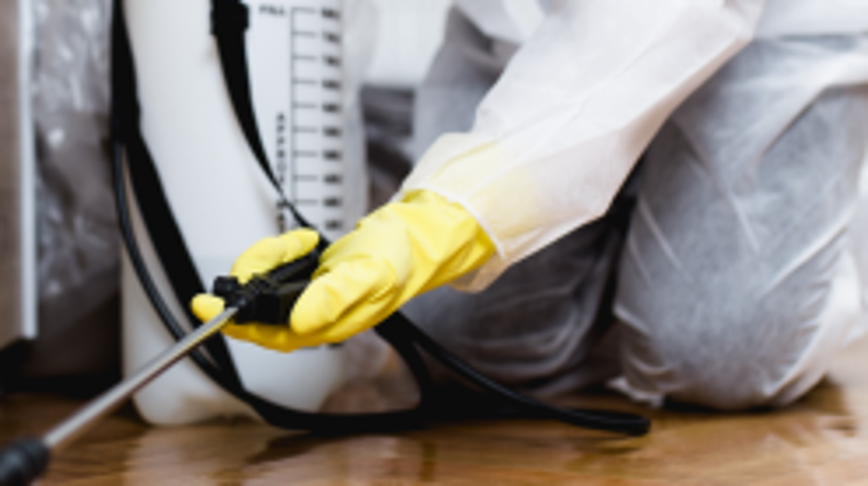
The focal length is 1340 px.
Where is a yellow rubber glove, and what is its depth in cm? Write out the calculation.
Position in the image: (362, 270)
Opposite edges: (201, 319), (481, 229)
Span in pixels = sqrt((481 - 201)**2 + (319 - 229)**2) = 294 px
Physical span ~ 17.4 cm
Depth = focal length * physical span / span in pixels = 1340 * 17.4 / 294 = 79.3 cm
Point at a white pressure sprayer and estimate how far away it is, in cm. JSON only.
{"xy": [194, 75], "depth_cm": 100.9}
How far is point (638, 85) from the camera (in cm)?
87.3
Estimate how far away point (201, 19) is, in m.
1.005
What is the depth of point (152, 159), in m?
1.016
